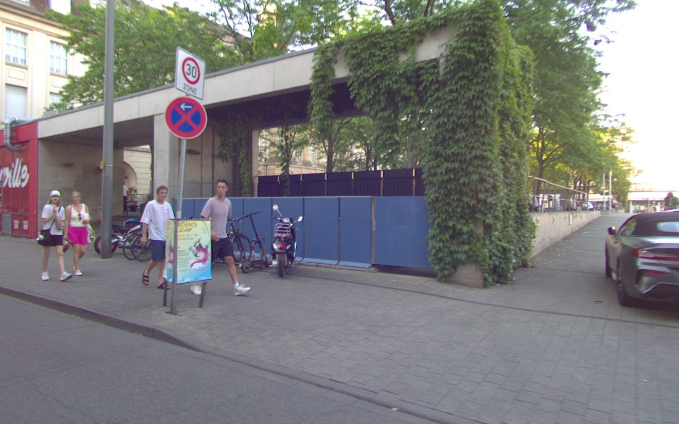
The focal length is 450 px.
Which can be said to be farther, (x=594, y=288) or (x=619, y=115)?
(x=619, y=115)

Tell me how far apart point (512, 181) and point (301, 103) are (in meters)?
6.20

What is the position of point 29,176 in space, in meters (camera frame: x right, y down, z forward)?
(-13.50, -1.51, 18.38)

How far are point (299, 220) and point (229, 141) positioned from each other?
444 centimetres

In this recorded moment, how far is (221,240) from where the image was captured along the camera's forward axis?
23.6ft

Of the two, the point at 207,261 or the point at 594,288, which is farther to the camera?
the point at 594,288

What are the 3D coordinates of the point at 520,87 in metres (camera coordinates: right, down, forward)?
(3.88, -2.61, 9.96)

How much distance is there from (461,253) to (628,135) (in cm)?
3824

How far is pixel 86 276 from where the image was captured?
8.84 meters

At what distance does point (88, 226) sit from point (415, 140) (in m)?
7.30

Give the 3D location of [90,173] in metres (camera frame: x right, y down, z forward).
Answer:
(-11.66, -1.73, 19.97)

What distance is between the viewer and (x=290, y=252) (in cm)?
876

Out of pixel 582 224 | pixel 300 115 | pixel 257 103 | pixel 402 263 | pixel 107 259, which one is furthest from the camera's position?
pixel 582 224

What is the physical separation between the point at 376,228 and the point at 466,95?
309cm

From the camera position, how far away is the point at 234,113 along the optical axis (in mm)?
12979

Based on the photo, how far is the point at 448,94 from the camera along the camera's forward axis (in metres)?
8.30

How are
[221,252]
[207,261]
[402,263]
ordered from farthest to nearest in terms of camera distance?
[402,263], [221,252], [207,261]

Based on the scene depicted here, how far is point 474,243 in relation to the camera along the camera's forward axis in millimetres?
8329

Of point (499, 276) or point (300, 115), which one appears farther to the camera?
point (300, 115)

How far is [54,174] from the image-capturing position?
1864cm

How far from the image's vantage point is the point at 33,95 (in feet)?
117

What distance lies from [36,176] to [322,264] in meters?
15.1

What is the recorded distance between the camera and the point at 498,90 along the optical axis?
8394 millimetres
